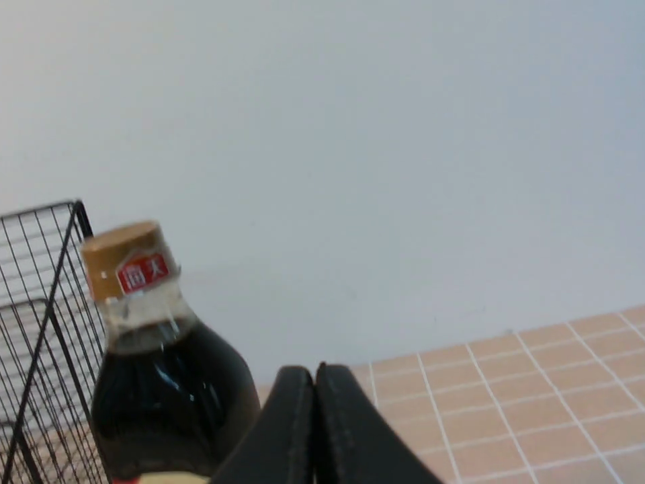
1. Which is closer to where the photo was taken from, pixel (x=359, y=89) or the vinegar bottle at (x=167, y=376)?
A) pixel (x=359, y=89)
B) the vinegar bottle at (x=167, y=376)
B)
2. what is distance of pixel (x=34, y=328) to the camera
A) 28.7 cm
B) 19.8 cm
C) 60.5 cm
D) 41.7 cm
C)
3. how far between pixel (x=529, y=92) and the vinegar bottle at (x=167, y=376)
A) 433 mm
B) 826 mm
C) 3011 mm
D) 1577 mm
A)
